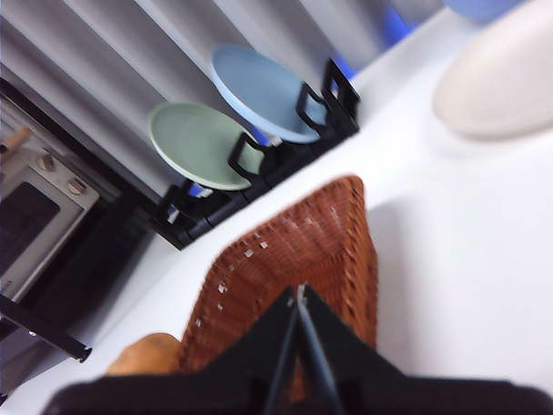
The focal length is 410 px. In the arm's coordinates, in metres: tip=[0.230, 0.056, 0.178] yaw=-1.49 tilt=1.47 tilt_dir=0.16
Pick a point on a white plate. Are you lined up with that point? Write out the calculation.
White plate: at (514, 76)
Spot straight below the gripper: below the image
Error right in the image ≈ 0.178 m
Error up in the image ≈ 0.331 m
Image right, in the arm's axes = (cos(yaw), sin(yaw)) = (cos(-1.49), sin(-1.49)) = (0.081, -0.997)
Image up, in the arm's axes = (-sin(yaw), cos(yaw)) = (0.997, 0.081)
Move = error right × image right + error up × image up = 0.178 × (0.081, -0.997) + 0.331 × (0.997, 0.081) = (0.344, -0.151) m
Target = tip + move = (0.230, 0.056) + (0.344, -0.151) = (0.574, -0.095) m
Distance to move = √(0.344² + (-0.151)²) = 0.376 m
Lined up (within 0.02 m)? 0.376 ≥ 0.02, so no
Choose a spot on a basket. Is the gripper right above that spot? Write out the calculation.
Basket: at (291, 264)
Spot straight below the gripper: below the image
Error right in the image ≈ -0.105 m
Error up in the image ≈ 0.263 m
Image right, in the arm's axes = (cos(yaw), sin(yaw)) = (cos(-1.49), sin(-1.49)) = (0.081, -0.997)
Image up, in the arm's axes = (-sin(yaw), cos(yaw)) = (0.997, 0.081)
Move = error right × image right + error up × image up = -0.105 × (0.081, -0.997) + 0.263 × (0.997, 0.081) = (0.254, 0.126) m
Target = tip + move = (0.230, 0.056) + (0.254, 0.126) = (0.484, 0.182) m
Distance to move = √(0.254² + 0.126²) = 0.284 m
Lined up (within 0.02 m)? 0.284 ≥ 0.02, so no
